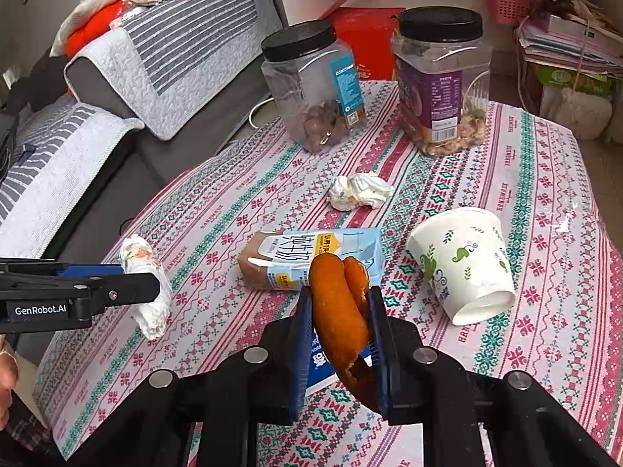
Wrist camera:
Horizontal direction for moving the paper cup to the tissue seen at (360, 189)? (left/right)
Left
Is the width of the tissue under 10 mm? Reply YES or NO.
NO
